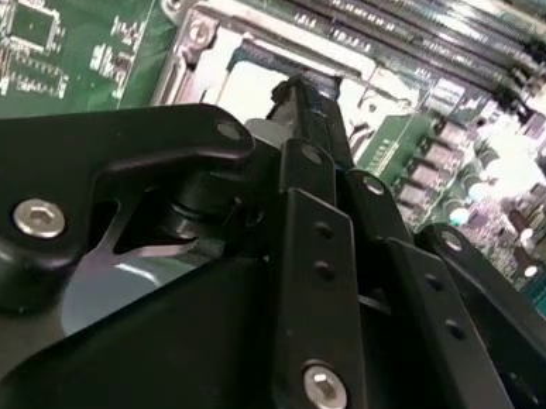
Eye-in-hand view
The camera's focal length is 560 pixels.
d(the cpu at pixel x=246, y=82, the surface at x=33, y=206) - 13.8 centimeters
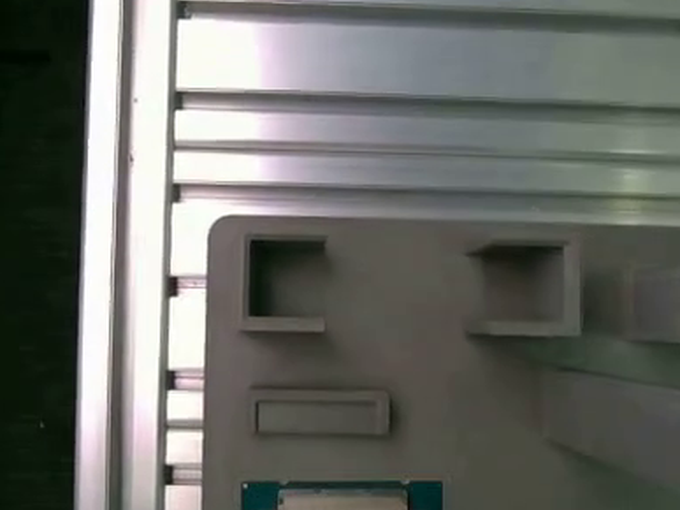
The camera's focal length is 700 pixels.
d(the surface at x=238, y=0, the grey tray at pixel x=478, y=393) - 19.6 centimeters
